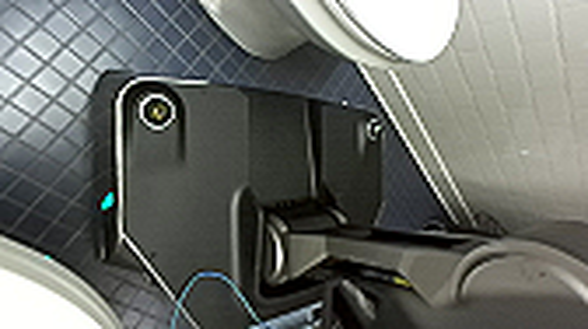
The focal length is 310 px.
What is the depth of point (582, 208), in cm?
113.7
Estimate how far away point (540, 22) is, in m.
0.711
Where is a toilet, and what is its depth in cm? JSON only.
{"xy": [383, 33], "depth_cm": 52.4}
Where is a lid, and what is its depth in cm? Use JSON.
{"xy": [407, 26], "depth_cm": 56.2}
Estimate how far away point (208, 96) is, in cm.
55.8
